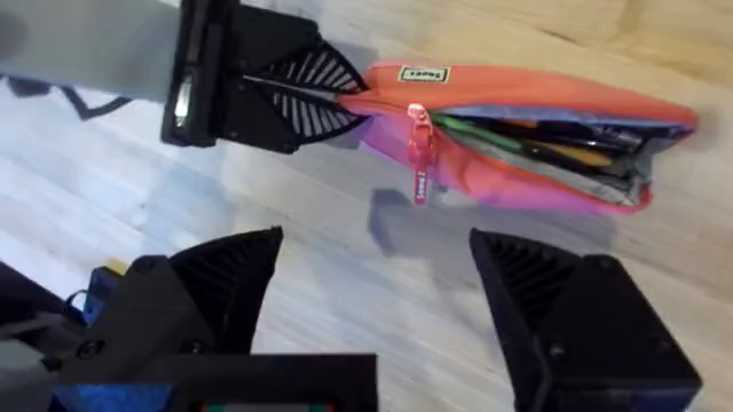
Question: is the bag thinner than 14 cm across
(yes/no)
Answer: yes

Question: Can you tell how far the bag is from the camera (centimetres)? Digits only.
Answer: 29.6

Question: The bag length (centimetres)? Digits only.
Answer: 21.5

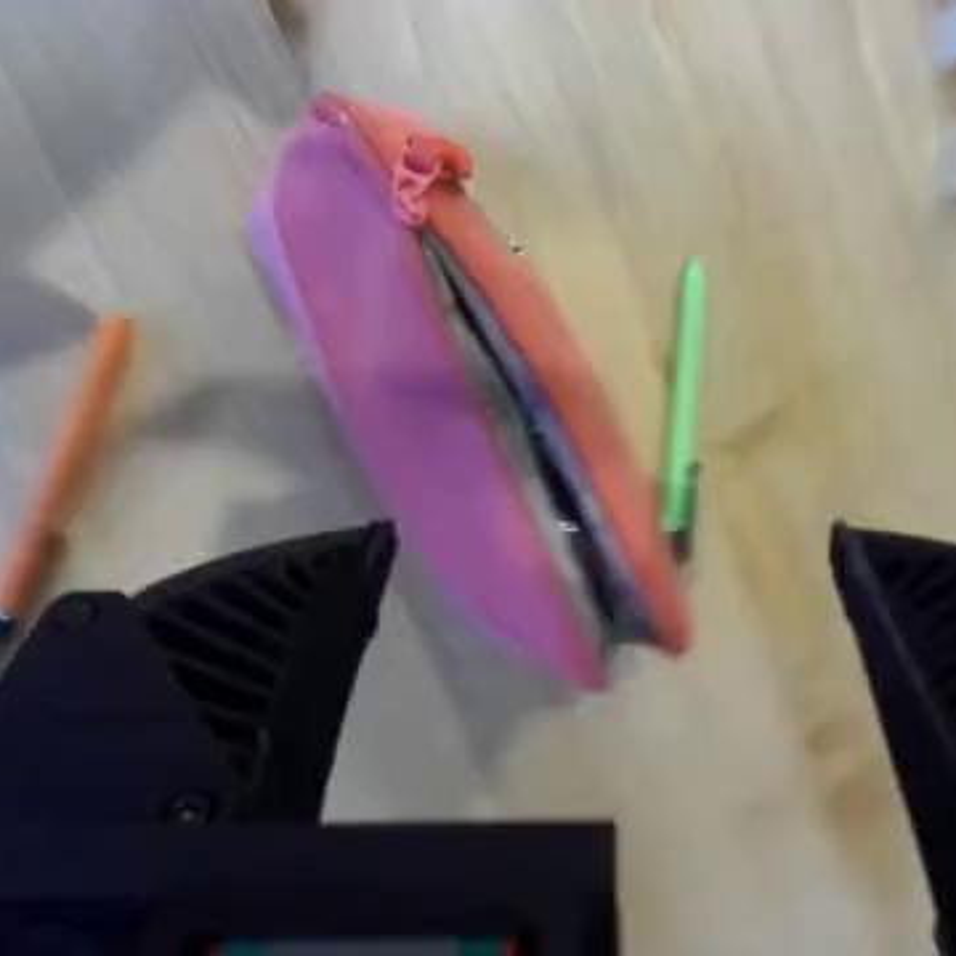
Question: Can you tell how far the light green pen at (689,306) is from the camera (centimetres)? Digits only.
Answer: 40.9

